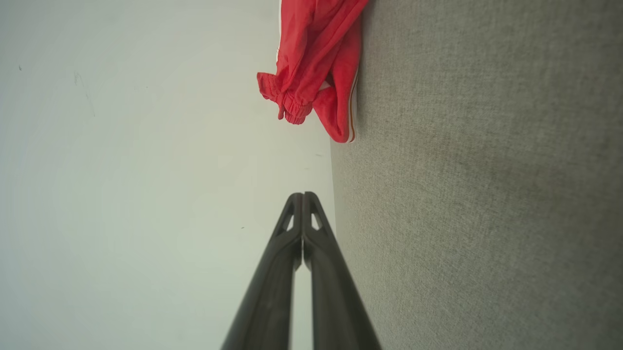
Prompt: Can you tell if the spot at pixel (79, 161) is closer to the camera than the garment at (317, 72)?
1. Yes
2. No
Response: 2. No

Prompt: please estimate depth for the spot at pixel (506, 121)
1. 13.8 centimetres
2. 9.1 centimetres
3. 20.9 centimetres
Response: 2. 9.1 centimetres

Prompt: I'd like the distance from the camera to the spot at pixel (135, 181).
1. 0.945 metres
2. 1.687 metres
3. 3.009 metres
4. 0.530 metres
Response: 4. 0.530 metres

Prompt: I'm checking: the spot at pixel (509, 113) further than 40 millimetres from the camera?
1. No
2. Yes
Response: 2. Yes

